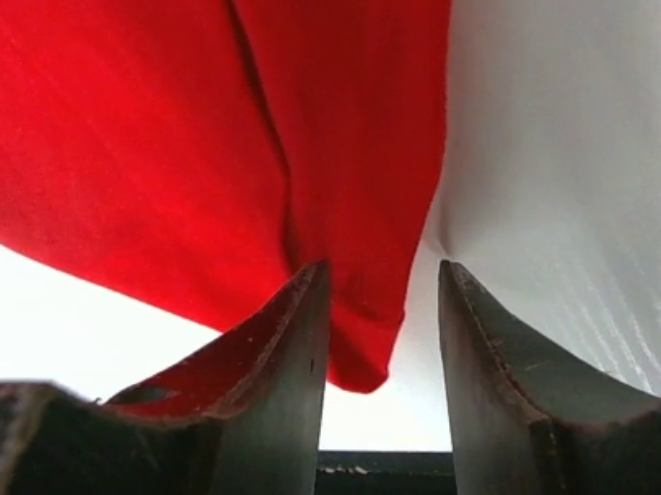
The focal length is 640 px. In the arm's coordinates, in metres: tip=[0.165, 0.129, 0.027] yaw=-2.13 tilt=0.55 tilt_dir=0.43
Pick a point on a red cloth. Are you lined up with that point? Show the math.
Red cloth: at (155, 46)
Going straight down, the gripper lands at: (398, 249)
Gap right in the image ≈ -0.063 m
Gap up in the image ≈ 0.043 m
Image right, in the arm's axes = (cos(yaw), sin(yaw)) = (cos(-2.13), sin(-2.13)) = (-0.531, -0.848)
Image up, in the arm's axes = (-sin(yaw), cos(yaw)) = (0.848, -0.531)
Move = gap right × image right + gap up × image up = -0.063 × (-0.531, -0.848) + 0.043 × (0.848, -0.531) = (0.070, 0.031) m
Target = tip + move = (0.165, 0.129) + (0.070, 0.031) = (0.235, 0.160) m
Length of the move = √(0.070² + 0.031²) = 0.077 m
Lined up (within 0.02 m)? 0.077 ≥ 0.02, so no
